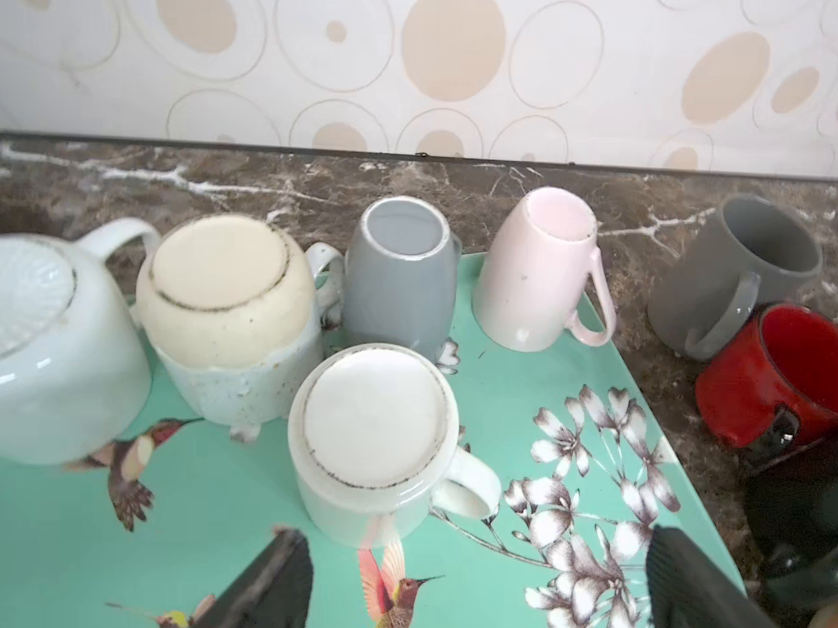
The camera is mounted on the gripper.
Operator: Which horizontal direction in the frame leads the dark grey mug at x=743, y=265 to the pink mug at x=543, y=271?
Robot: left
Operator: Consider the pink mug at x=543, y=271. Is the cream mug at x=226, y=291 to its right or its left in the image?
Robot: left
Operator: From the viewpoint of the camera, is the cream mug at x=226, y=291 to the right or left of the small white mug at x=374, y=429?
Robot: left
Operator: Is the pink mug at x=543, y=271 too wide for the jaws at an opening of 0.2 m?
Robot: no
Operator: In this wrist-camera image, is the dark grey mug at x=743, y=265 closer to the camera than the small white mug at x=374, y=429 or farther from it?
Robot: farther
